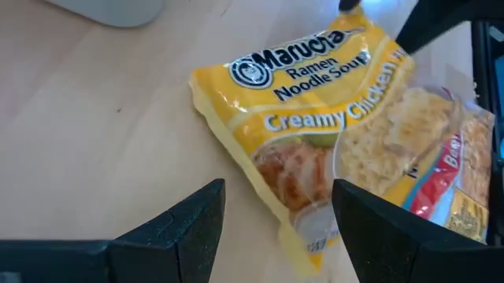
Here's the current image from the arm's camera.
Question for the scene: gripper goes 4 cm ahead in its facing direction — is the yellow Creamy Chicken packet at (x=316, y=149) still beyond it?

nope

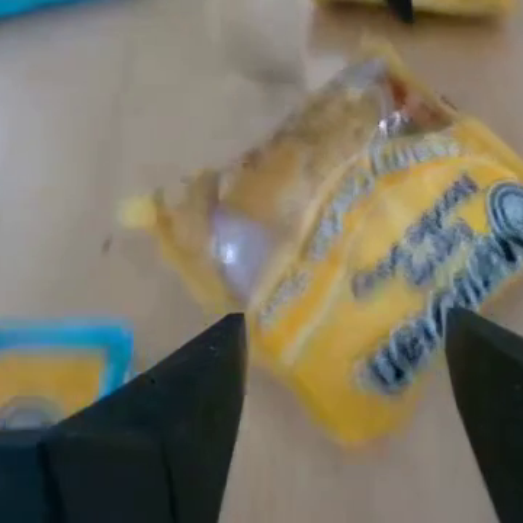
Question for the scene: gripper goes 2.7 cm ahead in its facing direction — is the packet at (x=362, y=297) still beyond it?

yep

